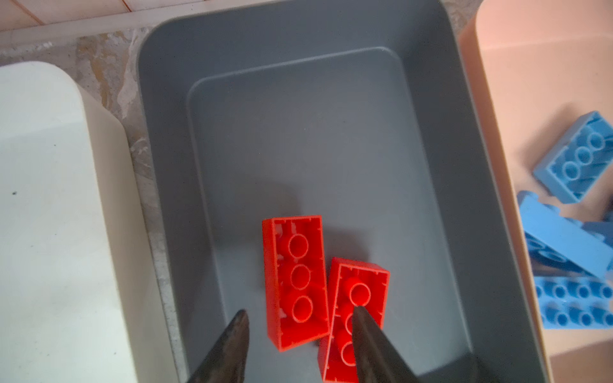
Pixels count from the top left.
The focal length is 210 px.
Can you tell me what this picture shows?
It is a view from above of a gripper reaching into a container that holds a couple of toy bricks, with other containers on either side.
What depth would a depth sensor at the camera report for the surface at <429, 304>? Report lengths in cm. Round it.
16
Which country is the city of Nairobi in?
Nairobi is in Kenya.
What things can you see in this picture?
There are red toy bricks, blue toy bricks, a few trays or bins in different colours, and dark gripper fingers at the bottom edge.
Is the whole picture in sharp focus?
No, the dark fingers at the bottom edge look blurry, while the bricks in the middle are clearer.
Does the surface at <86, 101> lie farther from the camera than the surface at <367, 108>? Return a boolean.
False
Range to the surface at <242, 254>? Report lengths in cm. Round it.
15
depth from camera for the dark grey tray @ <298, 132>
Report lengths in cm. Round it.
16
